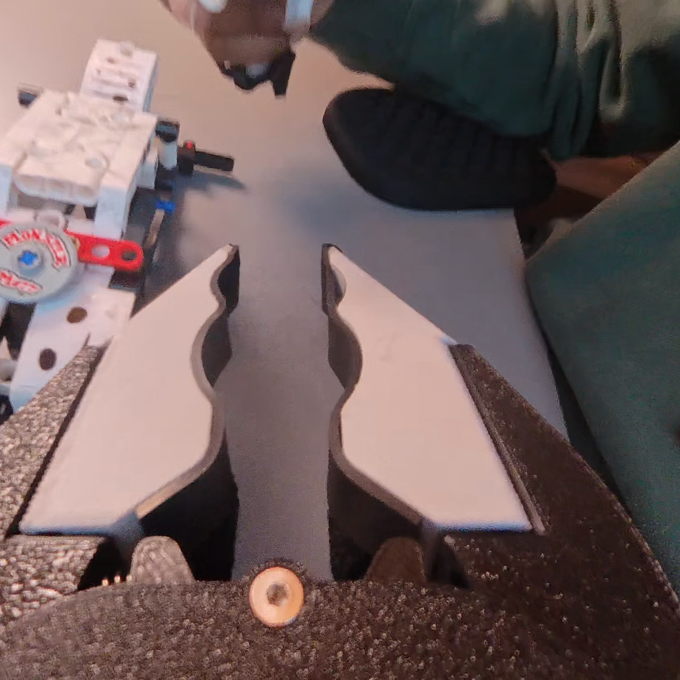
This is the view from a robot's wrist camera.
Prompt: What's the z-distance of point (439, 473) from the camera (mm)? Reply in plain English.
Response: In this image, the depth of point (439, 473) is roughly 75 mm.

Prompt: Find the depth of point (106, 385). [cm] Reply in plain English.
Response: The estimated depth of point (106, 385) from the camera is 8.2 cm.

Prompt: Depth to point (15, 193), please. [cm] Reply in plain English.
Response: Point (15, 193) lies at roughly 12.5 cm from the camera.

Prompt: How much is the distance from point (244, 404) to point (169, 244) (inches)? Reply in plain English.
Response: The real-world distance between point (244, 404) and point (169, 244) is approximately 3.8 in.

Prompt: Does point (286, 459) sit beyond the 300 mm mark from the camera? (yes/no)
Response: no

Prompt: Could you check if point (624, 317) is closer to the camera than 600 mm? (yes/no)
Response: yes

